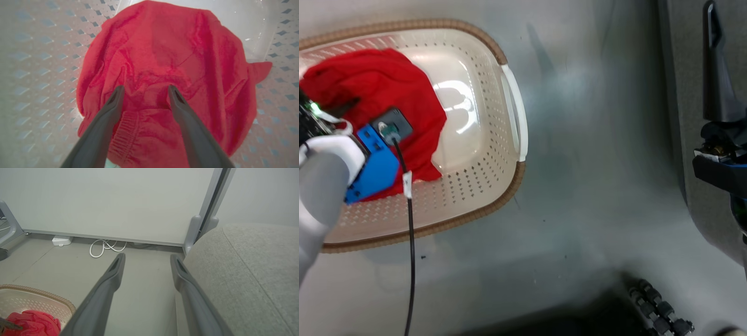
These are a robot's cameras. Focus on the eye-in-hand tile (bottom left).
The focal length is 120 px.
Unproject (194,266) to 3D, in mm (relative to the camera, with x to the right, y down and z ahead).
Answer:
(93, 32, 232)

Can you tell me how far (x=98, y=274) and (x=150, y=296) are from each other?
257mm

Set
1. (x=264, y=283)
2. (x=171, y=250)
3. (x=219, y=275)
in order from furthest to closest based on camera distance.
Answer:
(x=171, y=250), (x=219, y=275), (x=264, y=283)

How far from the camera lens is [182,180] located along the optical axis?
0.420m

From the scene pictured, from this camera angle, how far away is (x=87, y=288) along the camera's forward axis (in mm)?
463

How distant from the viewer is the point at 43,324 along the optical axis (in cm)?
30.6

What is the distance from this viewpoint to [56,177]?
440 millimetres

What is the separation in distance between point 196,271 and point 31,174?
0.710m

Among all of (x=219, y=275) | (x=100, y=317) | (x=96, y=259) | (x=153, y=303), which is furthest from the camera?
(x=96, y=259)

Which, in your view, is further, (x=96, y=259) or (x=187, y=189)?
(x=96, y=259)

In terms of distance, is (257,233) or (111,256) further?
(111,256)

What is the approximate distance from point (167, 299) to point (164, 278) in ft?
0.335

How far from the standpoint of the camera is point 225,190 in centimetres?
42.9

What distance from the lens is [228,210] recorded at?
0.476 m

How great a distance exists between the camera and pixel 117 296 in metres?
0.447

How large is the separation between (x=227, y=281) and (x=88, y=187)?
1.830ft

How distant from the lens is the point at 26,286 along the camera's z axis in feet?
1.472

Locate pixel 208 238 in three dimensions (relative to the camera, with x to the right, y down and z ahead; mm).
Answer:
(124, -26, 234)

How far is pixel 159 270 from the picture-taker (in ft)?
1.847

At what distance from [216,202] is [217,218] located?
7.0 cm

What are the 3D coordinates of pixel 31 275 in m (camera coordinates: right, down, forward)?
(-0.520, 0.110, 0.486)

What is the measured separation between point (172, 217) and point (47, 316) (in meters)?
0.567

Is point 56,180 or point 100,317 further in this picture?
point 56,180
